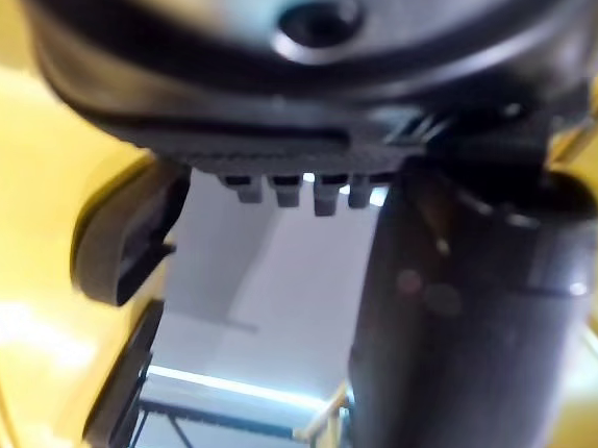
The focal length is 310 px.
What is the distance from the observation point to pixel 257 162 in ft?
0.254

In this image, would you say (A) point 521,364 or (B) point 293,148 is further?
(B) point 293,148

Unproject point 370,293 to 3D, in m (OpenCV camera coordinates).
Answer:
(0.016, 0.015, 0.068)

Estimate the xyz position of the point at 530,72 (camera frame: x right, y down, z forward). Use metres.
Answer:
(0.031, -0.021, 0.044)

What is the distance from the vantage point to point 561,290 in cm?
4.1

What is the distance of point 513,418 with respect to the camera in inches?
1.89

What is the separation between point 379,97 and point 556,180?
0.094 feet

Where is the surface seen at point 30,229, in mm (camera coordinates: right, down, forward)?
(-202, 5, 235)

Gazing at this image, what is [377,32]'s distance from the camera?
0.137 ft

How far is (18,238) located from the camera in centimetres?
22.5

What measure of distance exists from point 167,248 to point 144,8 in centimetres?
44.4

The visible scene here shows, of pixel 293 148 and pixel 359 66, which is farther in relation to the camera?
pixel 293 148

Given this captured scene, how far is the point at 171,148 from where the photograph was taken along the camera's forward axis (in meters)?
0.063

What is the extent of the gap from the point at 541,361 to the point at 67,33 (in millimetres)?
80

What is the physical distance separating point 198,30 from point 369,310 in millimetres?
58

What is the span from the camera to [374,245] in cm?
7.1

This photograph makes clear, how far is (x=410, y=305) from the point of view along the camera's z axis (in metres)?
0.053

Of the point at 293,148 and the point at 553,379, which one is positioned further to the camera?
the point at 293,148

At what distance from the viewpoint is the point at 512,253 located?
0.042 metres

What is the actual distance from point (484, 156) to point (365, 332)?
0.139 feet
